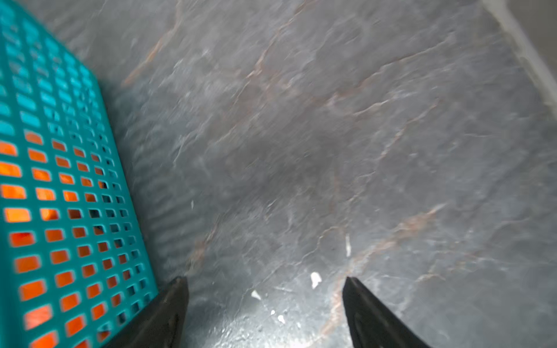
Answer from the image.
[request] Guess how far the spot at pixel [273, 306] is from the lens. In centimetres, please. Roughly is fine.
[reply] 15 cm
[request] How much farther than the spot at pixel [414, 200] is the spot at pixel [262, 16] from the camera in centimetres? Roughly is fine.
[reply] 3 cm
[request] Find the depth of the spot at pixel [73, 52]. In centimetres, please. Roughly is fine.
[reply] 21 cm
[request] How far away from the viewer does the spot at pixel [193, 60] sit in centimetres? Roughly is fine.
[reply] 18 cm
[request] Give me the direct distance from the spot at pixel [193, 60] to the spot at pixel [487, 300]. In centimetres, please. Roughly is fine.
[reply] 28 cm
